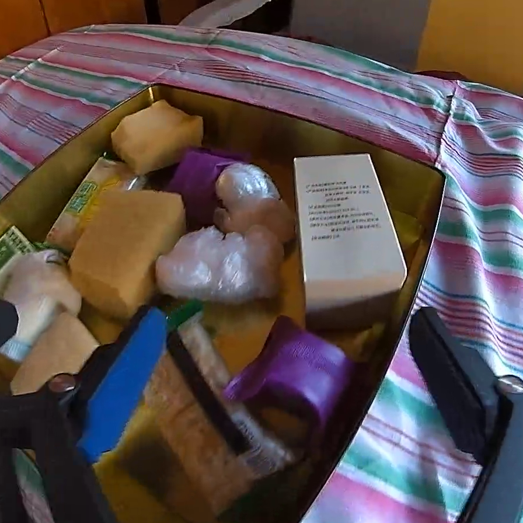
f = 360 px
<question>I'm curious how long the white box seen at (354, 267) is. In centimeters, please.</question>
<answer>Approximately 10.5 cm</answer>
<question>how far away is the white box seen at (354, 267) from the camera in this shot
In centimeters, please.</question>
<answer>Approximately 16.6 cm</answer>
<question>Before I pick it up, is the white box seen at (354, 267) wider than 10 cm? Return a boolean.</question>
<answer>False</answer>
